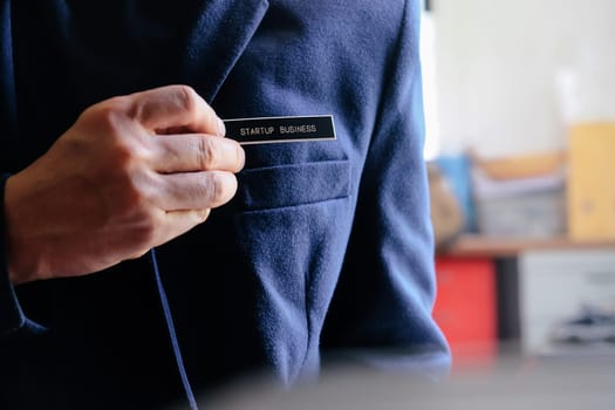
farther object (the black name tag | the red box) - The red box.
